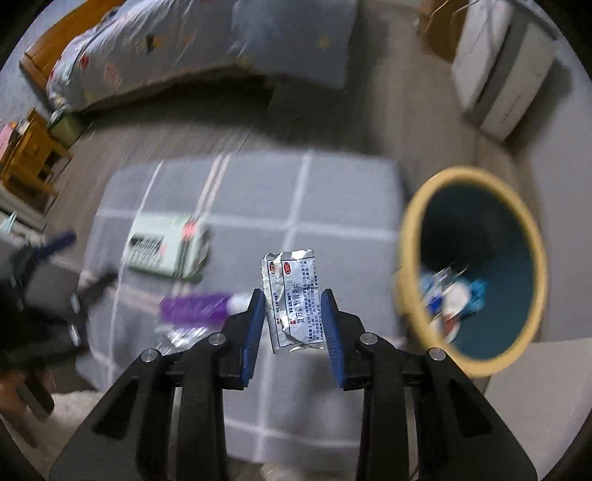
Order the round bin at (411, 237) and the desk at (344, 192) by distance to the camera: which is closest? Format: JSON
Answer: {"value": "round bin"}
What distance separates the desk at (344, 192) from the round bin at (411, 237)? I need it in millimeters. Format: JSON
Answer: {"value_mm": 99}
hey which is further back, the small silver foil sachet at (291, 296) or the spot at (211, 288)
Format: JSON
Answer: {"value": "spot at (211, 288)"}
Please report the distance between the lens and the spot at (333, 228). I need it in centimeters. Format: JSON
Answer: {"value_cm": 25.4}
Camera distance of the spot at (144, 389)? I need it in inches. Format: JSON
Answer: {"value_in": 1.8}
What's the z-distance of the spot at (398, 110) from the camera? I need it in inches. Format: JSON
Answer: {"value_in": 24.2}
